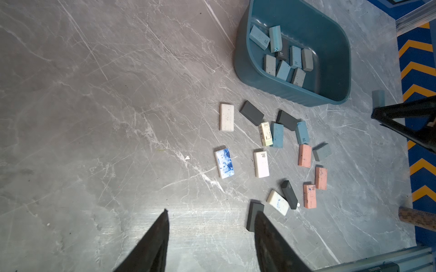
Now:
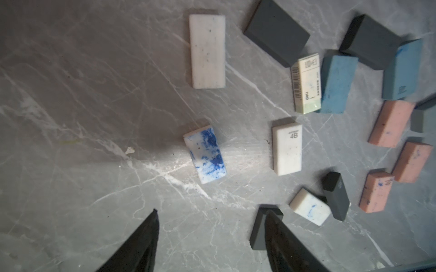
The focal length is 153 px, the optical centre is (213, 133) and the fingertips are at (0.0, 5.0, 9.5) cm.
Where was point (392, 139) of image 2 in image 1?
[307, 162]
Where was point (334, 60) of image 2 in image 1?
[274, 124]
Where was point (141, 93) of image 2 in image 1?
[197, 130]
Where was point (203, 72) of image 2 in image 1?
[225, 124]
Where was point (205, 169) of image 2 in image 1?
[224, 169]
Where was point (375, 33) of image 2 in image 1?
[287, 117]
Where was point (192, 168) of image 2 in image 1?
[216, 171]
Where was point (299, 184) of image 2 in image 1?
[270, 187]
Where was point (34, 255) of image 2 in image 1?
[112, 228]
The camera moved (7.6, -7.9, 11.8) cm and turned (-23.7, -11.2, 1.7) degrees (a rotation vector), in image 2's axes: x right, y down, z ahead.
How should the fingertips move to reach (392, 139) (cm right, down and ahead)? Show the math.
Match in image 1: (307, 162)
Lens distortion: small, but non-square pixels can throw off triangulation
Depth by eye ~ 15.4 cm
Right of the camera = (x - centre x) * depth / focal length = (392 - 213) * 15.4 / 153 = 18.0 cm
Down from the camera = (y - centre y) * depth / focal length = (139 - 133) * 15.4 / 153 = 0.6 cm
From the fingertips = (right, down, depth) - fingertips = (18.0, 0.6, 15.4) - (0.0, 5.0, 9.5) = (18.0, -4.4, 5.9) cm
Between the fingers? no
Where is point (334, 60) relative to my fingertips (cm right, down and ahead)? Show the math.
Match in image 1: (274, 124)
Lens distortion: small
Without the rotation = (274, 124) rotated by (23.7, 11.2, -1.7) degrees = (322, 46)
Parallax in y = 46 - 60 = -14 px
Pixels from centre = 46 - 133 = -87 px
Depth = (focal length * move down - pixels from centre * move ahead) / parallax = (153 * (-7.9) - (-87) * 11.8) / (-14) = (-1208.7 - (-1026.6)) / (-14) = -182.1 / (-14) = 13.0 cm
Right of the camera ~ 10.3 cm
Down from the camera ~ -5.8 cm
From the fingertips = (right, down, depth) - fingertips = (10.3, -5.8, 13.0) - (0.0, 5.0, 9.5) = (10.3, -10.8, 3.5) cm
Between the fingers? no
